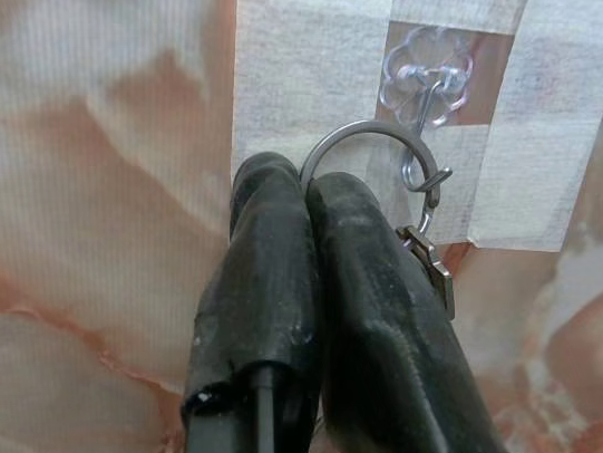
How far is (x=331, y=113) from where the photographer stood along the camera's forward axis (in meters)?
0.100

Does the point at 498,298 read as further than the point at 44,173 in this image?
Yes

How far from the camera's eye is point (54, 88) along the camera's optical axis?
0.282 ft

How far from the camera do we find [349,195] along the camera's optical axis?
107mm

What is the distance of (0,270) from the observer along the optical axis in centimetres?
9.9

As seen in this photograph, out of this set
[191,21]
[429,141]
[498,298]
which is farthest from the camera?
[498,298]

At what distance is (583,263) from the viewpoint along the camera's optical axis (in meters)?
0.141

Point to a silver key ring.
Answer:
[360, 127]

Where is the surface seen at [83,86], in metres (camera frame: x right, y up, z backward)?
(-0.044, 0.028, -0.087)

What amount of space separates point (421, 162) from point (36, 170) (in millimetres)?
86

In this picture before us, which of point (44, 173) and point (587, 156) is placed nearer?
point (44, 173)

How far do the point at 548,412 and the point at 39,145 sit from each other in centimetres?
18.6

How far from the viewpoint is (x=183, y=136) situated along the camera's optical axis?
96 mm

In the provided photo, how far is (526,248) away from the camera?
0.132 meters

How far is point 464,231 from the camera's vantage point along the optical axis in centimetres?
12.3

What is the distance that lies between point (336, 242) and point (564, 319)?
102mm

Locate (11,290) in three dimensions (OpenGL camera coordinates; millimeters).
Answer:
(-68, -15, -102)
